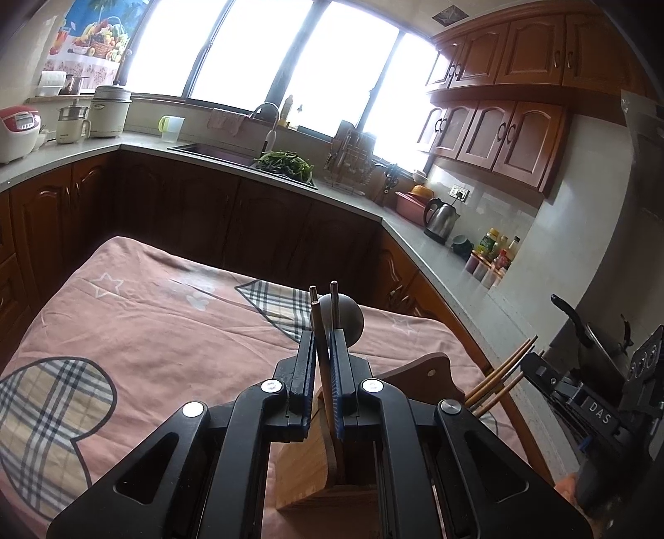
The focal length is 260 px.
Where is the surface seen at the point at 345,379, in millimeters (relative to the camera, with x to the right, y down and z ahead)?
(9, 37, 84)

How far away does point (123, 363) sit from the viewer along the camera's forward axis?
0.710 feet

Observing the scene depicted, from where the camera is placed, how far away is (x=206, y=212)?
3.685 feet

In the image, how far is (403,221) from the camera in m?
1.440

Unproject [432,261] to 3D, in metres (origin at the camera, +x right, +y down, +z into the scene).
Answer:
(0.423, -0.041, 0.897)

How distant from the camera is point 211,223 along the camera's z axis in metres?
1.159

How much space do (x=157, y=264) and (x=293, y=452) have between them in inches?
14.89

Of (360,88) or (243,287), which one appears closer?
(243,287)

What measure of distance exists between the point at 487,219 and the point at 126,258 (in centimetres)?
153.7

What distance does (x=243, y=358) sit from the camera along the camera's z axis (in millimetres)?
309

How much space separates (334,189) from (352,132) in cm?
37.8

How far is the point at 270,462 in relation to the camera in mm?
203

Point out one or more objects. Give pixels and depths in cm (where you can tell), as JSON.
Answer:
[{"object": "pan handle", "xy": [573, 315]}, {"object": "grey spoon", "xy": [347, 321]}, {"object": "wooden utensil holder", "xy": [303, 469], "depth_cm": 13.6}, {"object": "brown chopstick", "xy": [321, 332], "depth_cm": 11.8}, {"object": "kettle", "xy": [442, 215], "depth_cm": 129.2}, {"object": "pink cloth", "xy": [166, 332], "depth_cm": 28.6}]

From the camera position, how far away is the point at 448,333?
0.556 metres

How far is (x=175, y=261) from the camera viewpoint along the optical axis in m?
0.416

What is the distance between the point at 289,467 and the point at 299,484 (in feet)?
0.107

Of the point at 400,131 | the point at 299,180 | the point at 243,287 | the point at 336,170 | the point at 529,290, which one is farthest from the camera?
the point at 400,131

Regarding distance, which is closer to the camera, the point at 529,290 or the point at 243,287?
the point at 243,287
